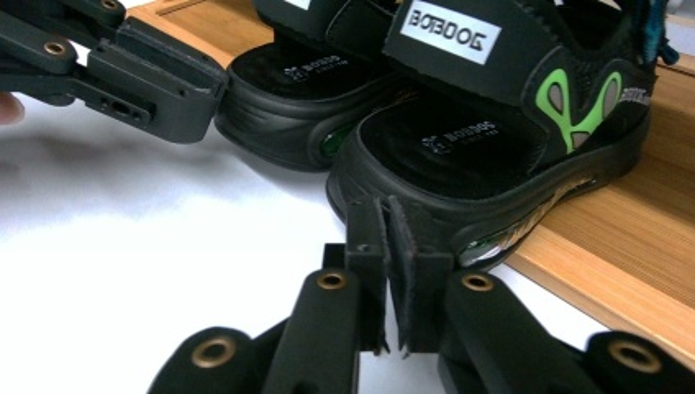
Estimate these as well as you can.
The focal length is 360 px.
Prompt: Between pixel (477, 86) and pixel (110, 357), which is at greater depth?
Response: pixel (110, 357)

Prompt: Pixel (672, 115) is how far from pixel (235, 146)?
Response: approximately 25 centimetres

Prompt: Tell which is farther away: pixel (158, 192) or pixel (346, 48).
Response: pixel (158, 192)

Prompt: Please tell me the depth of pixel (515, 256) as seen from the camera.
Response: approximately 14 centimetres

